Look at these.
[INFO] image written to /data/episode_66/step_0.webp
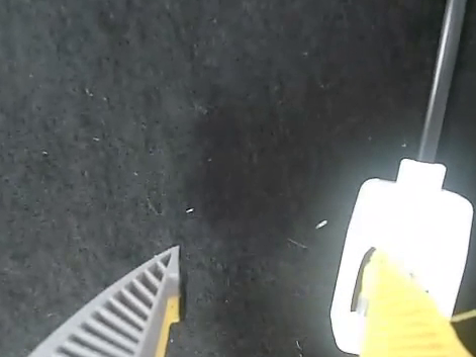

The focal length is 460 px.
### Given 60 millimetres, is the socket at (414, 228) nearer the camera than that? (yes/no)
no

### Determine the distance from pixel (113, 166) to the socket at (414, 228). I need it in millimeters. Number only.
89

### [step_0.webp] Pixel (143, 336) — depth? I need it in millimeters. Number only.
93

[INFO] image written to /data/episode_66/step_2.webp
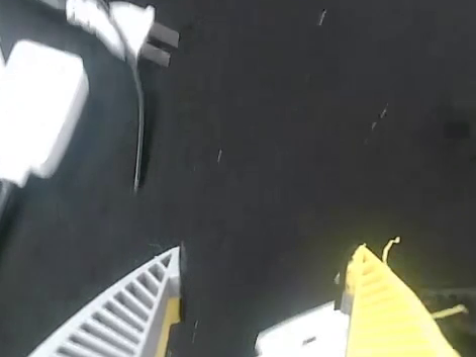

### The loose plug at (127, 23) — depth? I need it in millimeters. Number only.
216

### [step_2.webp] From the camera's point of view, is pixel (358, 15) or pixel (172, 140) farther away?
pixel (358, 15)

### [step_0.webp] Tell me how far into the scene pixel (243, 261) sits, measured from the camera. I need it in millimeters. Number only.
141

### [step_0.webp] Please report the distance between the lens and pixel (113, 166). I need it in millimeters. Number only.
134

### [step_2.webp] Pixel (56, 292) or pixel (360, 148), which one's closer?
pixel (56, 292)

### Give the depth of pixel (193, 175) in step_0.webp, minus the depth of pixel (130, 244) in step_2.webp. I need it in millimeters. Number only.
-62

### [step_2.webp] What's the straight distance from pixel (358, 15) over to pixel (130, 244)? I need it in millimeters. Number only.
174

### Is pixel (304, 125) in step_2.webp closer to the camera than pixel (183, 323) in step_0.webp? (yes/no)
no

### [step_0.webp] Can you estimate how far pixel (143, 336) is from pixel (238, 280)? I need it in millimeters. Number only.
53

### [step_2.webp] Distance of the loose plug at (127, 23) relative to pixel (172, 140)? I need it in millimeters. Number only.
57

